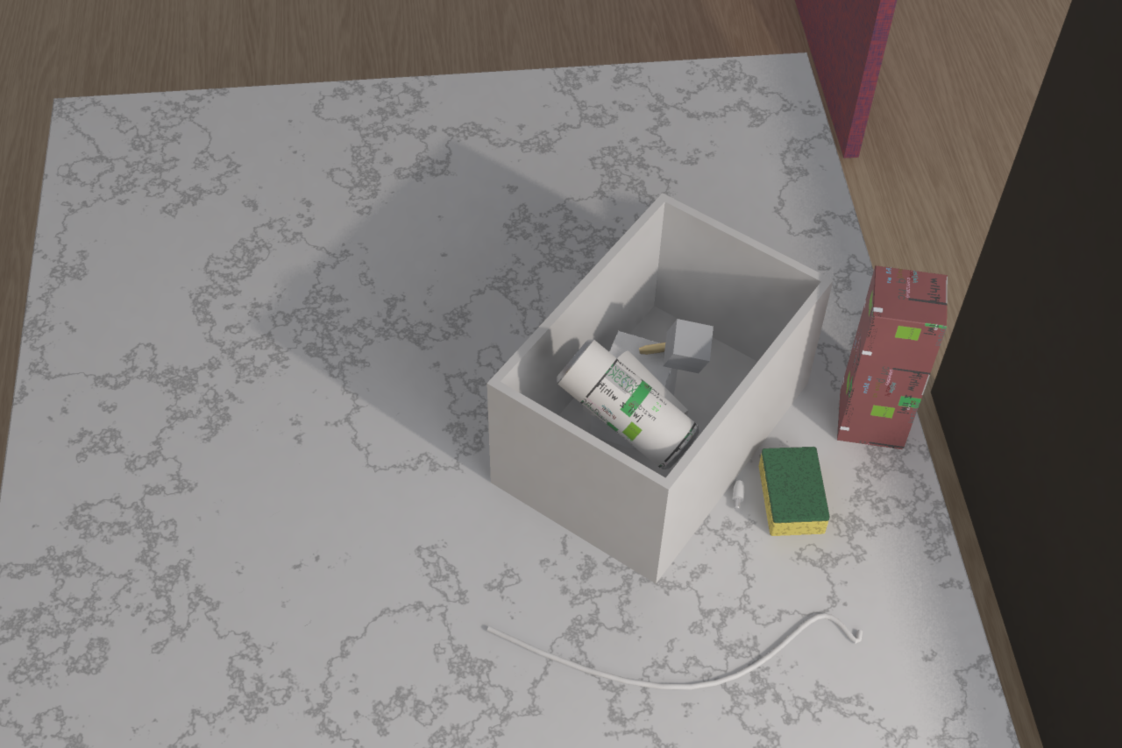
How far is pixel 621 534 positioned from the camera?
143.4 centimetres

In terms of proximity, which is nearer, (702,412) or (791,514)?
(791,514)

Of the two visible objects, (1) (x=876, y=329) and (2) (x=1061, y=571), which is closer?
(1) (x=876, y=329)

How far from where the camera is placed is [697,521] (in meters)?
1.482

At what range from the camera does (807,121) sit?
185.3cm

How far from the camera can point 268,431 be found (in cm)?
156.1

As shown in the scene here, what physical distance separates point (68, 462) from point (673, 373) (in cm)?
62.4

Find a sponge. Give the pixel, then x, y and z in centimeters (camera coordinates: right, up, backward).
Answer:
[793,491], at (23.1, -11.7, -149.0)

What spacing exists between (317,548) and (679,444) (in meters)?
0.381

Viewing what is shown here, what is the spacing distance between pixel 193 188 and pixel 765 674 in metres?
0.878

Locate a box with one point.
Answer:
(891, 356)

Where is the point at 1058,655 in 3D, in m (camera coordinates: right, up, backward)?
(0.705, -0.399, -2.129)

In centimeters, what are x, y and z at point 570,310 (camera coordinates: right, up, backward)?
(0.9, 6.2, -145.7)

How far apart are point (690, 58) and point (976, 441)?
3.657 ft

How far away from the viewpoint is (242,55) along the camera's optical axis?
3.091 m

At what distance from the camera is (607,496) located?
139.9cm

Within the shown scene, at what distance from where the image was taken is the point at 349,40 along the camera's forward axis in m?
3.124

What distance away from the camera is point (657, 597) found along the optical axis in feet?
4.763

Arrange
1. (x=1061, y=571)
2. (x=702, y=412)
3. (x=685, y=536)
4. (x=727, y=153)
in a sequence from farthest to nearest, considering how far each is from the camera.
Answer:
1. (x=1061, y=571)
2. (x=727, y=153)
3. (x=702, y=412)
4. (x=685, y=536)
